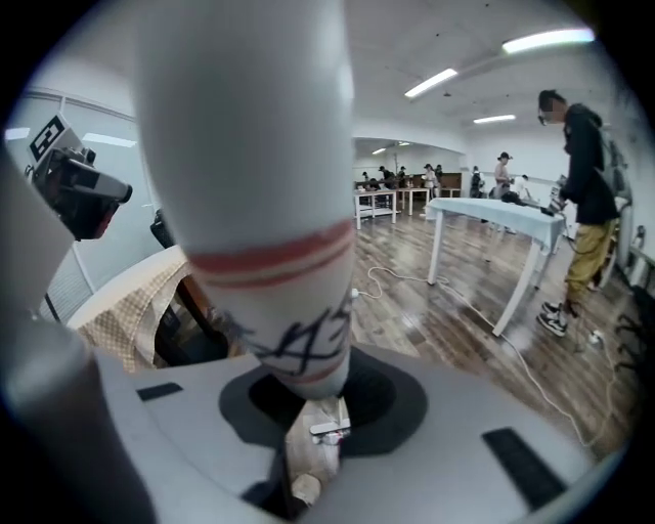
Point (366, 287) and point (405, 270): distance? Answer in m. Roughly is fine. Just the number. 0.5
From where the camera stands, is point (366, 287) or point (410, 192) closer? point (366, 287)
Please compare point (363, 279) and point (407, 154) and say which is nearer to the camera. point (363, 279)
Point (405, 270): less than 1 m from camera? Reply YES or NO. NO
